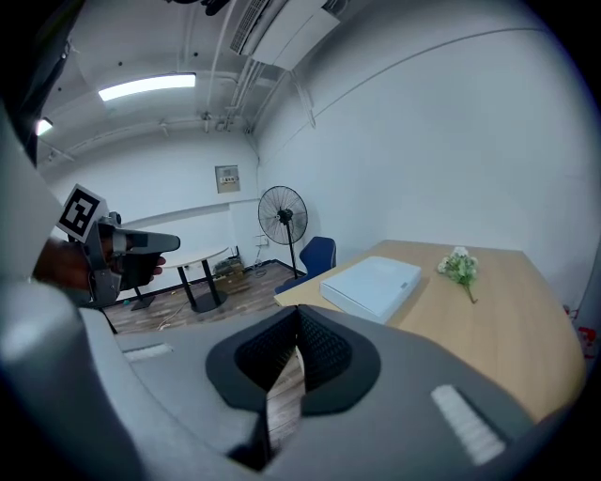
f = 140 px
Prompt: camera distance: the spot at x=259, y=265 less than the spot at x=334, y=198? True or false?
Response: false

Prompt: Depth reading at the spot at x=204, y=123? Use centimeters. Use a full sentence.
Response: In camera coordinates, the spot at x=204, y=123 has a depth of 202 centimeters.

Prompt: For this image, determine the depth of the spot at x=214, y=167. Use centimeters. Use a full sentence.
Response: By my estimate, the spot at x=214, y=167 is 241 centimeters from the camera.

